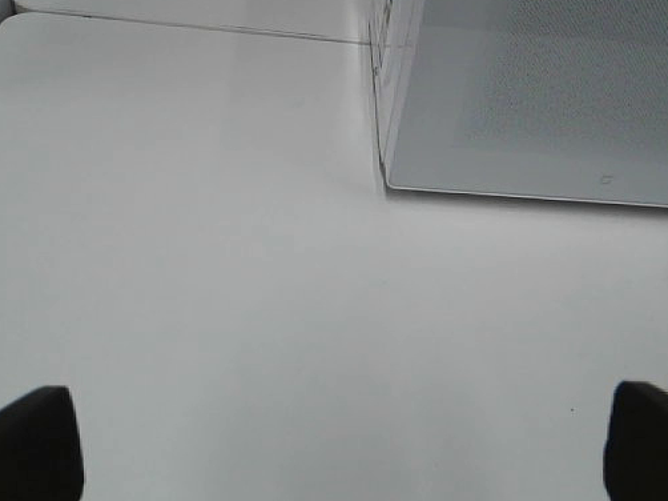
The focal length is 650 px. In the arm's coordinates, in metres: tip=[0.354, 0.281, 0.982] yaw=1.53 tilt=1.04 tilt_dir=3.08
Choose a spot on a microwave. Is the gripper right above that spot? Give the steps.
Microwave: at (574, 89)
Going straight down, the gripper lands: below the image
Gap right in the image ≈ 0.172 m
Gap up in the image ≈ 0.335 m
Image right, in the arm's axes = (cos(yaw), sin(yaw)) = (cos(1.53), sin(1.53)) = (0.041, 0.999)
Image up, in the arm's axes = (-sin(yaw), cos(yaw)) = (-0.999, 0.041)
Move = gap right × image right + gap up × image up = 0.172 × (0.041, 0.999) + 0.335 × (-0.999, 0.041) = (-0.328, 0.186) m
New position = tip + move = (0.354, 0.281) + (-0.328, 0.186) = (0.026, 0.467) m
Distance to move = √((-0.328)² + 0.186²) = 0.377 m
Lined up (within 0.02 m)? 0.377 ≥ 0.02, so no
